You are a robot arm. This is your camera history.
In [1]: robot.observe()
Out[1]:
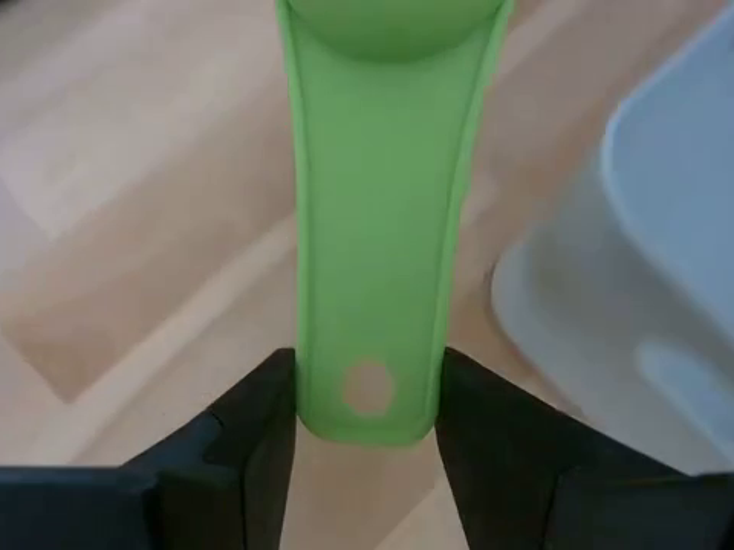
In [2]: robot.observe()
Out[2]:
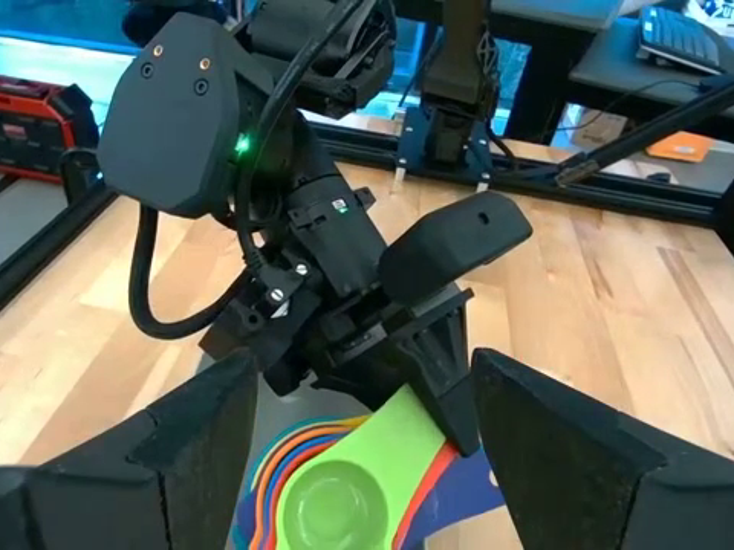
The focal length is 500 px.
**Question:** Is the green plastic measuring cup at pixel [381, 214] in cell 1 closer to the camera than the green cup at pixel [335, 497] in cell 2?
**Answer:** Yep

